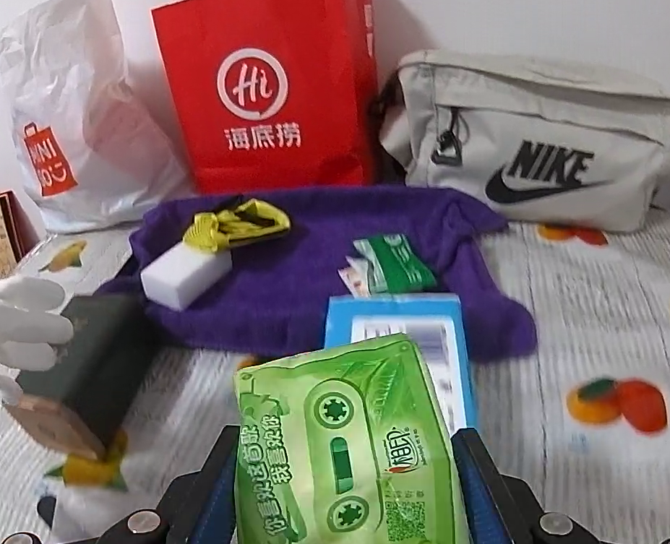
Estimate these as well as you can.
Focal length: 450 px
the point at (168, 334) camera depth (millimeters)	348
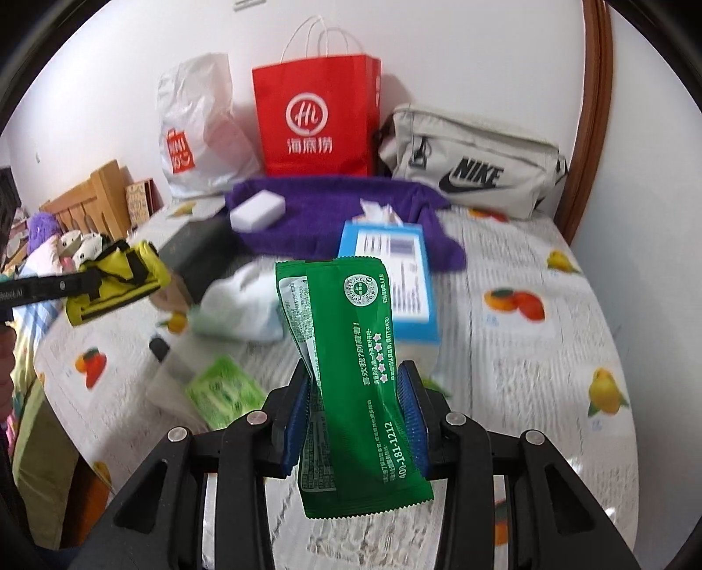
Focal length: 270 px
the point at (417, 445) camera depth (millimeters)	76
